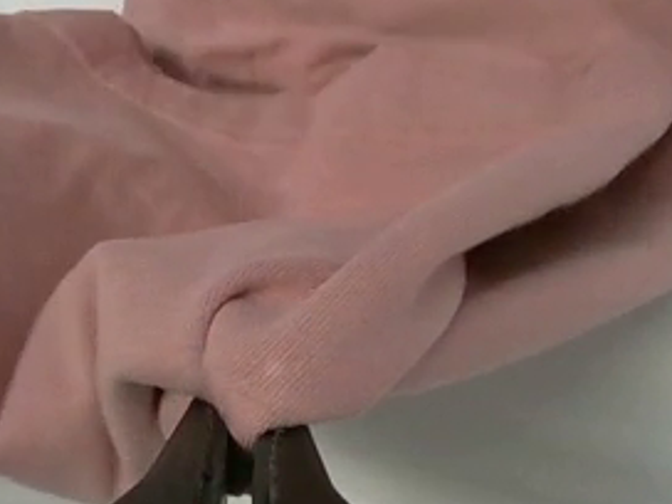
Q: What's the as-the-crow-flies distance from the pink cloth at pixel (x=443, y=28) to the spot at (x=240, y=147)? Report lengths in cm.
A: About 7.6 cm.
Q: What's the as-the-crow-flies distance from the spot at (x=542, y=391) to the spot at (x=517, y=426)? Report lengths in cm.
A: About 1.4 cm.
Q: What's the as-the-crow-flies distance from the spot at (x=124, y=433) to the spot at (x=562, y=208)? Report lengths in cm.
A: About 15.2 cm.
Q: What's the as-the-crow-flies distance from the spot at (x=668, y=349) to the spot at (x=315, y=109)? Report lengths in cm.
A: About 13.5 cm.
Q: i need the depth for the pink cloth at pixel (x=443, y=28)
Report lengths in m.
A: Around 0.310 m.
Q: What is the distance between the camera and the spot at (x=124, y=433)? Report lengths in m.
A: It's roughly 0.161 m from the lens.
